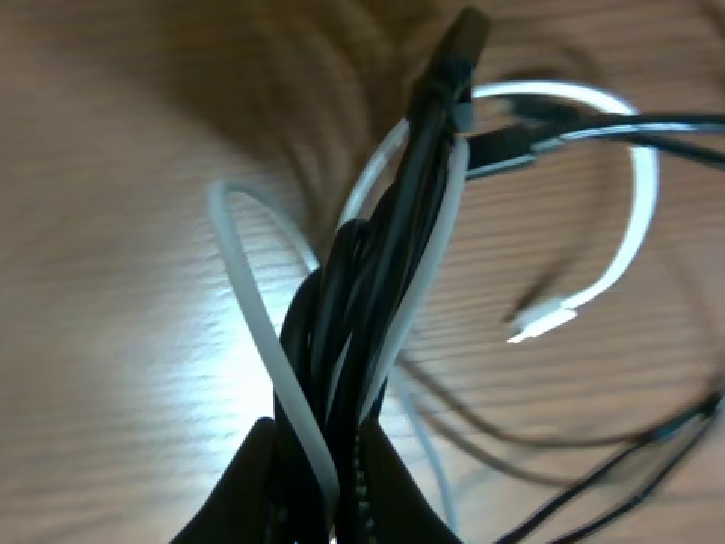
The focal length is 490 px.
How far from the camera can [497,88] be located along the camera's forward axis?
0.158 meters

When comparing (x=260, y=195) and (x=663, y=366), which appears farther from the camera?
(x=663, y=366)

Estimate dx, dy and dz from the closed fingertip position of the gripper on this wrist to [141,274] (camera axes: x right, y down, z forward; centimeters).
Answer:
(-6.4, -3.3, 6.2)

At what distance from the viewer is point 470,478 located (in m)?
0.215

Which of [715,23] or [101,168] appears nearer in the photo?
[101,168]

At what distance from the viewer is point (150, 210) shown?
5.92 inches

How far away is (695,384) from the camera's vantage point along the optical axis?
0.220m

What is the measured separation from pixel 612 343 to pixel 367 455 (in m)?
0.161

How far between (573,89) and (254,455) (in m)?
0.150

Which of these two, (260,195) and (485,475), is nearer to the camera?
(260,195)

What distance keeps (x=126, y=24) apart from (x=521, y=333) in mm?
169

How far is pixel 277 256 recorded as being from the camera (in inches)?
6.45

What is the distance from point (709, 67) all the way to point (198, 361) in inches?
7.85

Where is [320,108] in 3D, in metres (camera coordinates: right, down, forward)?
(-0.013, -0.050, 0.150)

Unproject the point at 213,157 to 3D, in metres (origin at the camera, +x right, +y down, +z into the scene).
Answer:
(-0.046, -0.035, 0.149)

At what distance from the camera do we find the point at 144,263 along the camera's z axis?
0.156m

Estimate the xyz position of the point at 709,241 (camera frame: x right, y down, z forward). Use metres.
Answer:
(0.130, -0.012, 0.195)

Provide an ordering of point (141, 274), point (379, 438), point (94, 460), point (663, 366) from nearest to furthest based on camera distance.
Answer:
1. point (379, 438)
2. point (141, 274)
3. point (94, 460)
4. point (663, 366)

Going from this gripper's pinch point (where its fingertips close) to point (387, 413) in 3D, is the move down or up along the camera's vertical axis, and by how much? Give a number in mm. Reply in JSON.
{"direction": "down", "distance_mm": 22}

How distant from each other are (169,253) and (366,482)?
114 millimetres

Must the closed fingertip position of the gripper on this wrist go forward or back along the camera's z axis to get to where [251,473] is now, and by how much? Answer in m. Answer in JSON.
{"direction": "back", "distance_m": 0.026}

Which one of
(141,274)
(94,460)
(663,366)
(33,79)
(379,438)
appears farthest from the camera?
(663,366)

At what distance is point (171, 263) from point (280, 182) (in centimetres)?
4.5

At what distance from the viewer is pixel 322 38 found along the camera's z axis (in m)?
0.144

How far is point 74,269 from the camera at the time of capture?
15.2 centimetres

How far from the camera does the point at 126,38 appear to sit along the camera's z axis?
13.3 cm

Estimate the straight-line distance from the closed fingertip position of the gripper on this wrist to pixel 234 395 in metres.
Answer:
0.093
